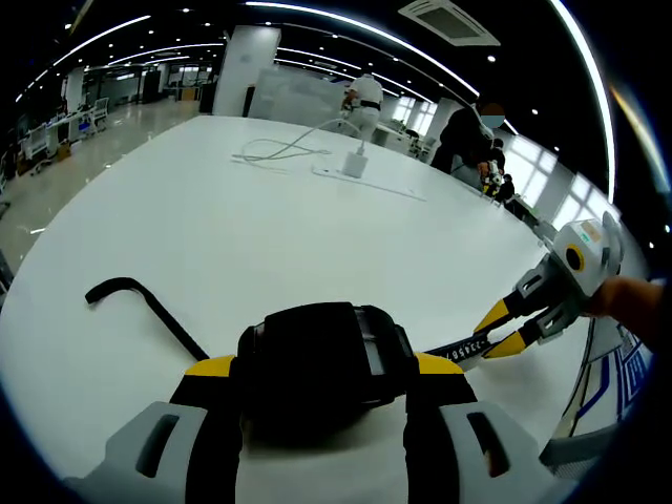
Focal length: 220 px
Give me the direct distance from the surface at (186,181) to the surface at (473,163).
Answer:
about 61 inches
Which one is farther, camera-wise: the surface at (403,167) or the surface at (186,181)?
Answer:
the surface at (403,167)
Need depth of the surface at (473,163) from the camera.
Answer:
about 46 inches
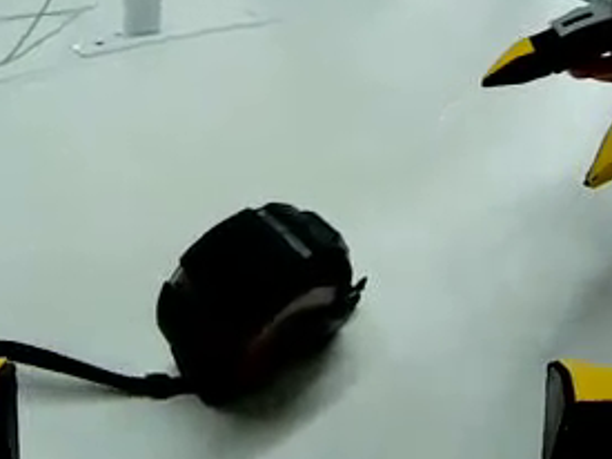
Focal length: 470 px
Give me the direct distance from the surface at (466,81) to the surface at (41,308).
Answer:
about 21 inches
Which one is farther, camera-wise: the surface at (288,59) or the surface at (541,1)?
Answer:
the surface at (541,1)
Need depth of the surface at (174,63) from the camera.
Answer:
about 18 inches
